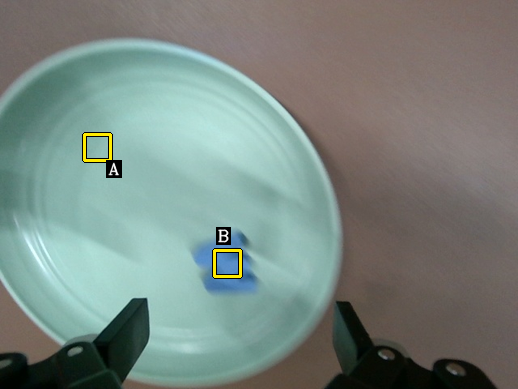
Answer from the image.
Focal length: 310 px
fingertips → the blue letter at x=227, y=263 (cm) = 3
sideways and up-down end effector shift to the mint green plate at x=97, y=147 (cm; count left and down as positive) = [8, -9]
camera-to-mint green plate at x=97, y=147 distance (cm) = 18
